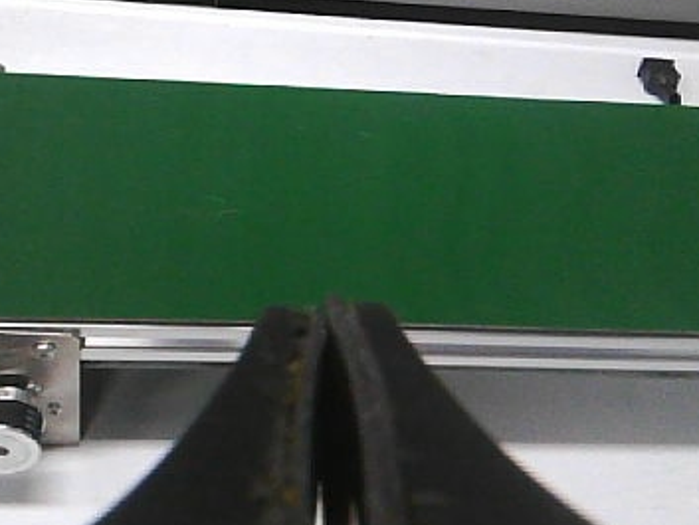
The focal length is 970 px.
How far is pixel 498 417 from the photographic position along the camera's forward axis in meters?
0.436

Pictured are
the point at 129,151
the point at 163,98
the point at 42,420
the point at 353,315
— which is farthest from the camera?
the point at 163,98

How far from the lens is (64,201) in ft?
1.283

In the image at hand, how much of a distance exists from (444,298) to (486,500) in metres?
0.306

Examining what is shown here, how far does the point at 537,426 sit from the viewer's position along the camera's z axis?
434 millimetres

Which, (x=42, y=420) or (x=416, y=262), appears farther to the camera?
(x=416, y=262)

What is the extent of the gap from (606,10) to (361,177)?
1.057ft

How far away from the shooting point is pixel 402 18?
2.141 ft

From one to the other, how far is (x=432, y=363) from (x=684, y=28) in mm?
409

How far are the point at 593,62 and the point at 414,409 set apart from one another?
0.592 m

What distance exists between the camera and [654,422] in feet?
1.455

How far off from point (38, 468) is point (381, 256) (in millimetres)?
156

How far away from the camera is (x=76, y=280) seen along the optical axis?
1.190 ft

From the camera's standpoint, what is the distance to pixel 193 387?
42.3 cm

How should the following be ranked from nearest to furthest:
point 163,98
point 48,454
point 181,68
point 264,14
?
point 48,454, point 163,98, point 181,68, point 264,14

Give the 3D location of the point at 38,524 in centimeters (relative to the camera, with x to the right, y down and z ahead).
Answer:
(-11.5, 9.5, 37.1)

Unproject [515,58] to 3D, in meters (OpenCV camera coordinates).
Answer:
(0.110, -0.135, 0.637)

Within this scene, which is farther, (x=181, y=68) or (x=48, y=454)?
(x=181, y=68)

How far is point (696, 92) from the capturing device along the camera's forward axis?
636mm

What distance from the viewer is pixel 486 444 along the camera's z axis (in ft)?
0.284

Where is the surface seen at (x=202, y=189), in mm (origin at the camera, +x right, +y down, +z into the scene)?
(-62, -31, 408)

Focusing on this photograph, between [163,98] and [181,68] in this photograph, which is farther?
[181,68]

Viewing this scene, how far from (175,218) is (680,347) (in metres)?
0.204
